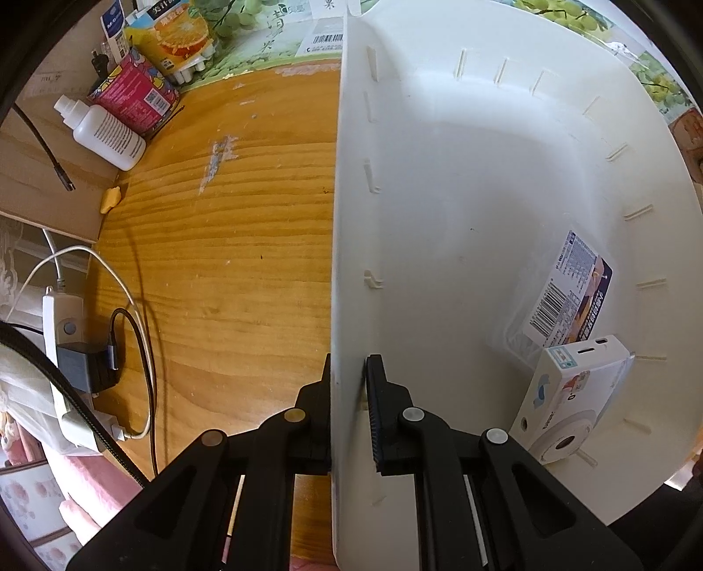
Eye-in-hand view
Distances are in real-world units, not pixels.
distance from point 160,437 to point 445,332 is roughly 25 centimeters
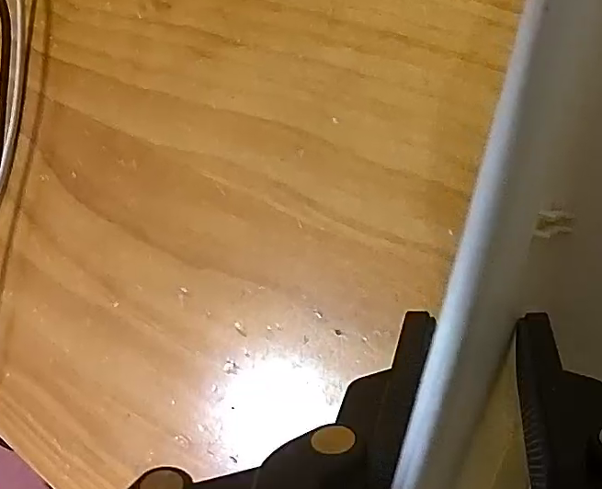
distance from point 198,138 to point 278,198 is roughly 4 centimeters
